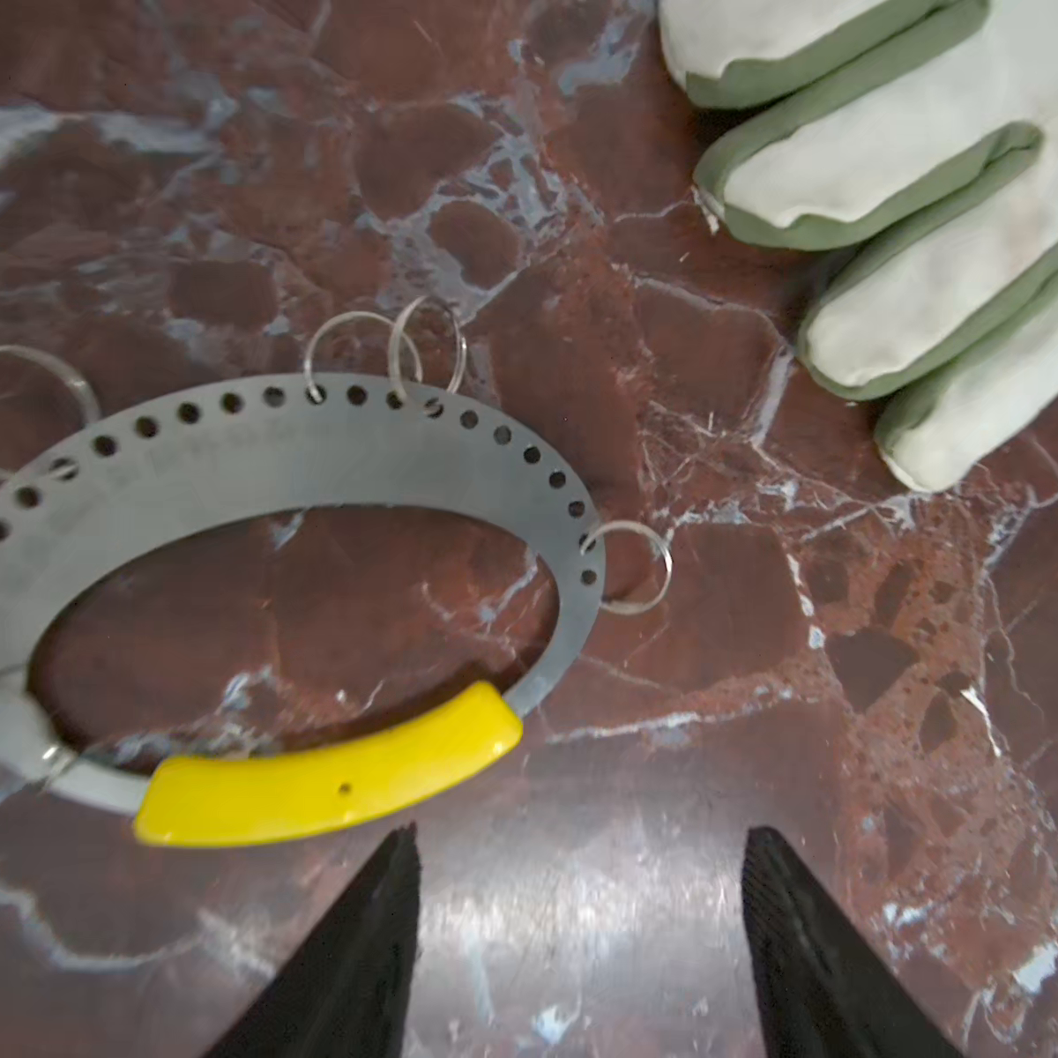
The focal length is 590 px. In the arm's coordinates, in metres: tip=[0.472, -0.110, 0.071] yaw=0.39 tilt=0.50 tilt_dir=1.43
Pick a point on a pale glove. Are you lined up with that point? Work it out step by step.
Pale glove: pixel (1054, 152)
Where the gripper would land: (520, 743)
Offset right in the image ≈ 0.141 m
Offset up in the image ≈ 0.142 m
Image right, in the arm's axes = (cos(yaw), sin(yaw)) = (cos(0.39), sin(0.39)) = (0.925, 0.380)
Image up, in the arm's axes = (-sin(yaw), cos(yaw)) = (-0.380, 0.925)
Move = offset right * image right + offset up * image up = 0.141 * (0.925, 0.380) + 0.142 * (-0.380, 0.925) = (0.076, 0.185) m
New position = tip + move = (0.472, -0.110) + (0.076, 0.185) = (0.548, 0.075) m
Length of the move = sqrt(0.076^2 + 0.185^2) = 0.200 m
Lined up (within 0.02 m)? 0.200 >= 0.02, so no
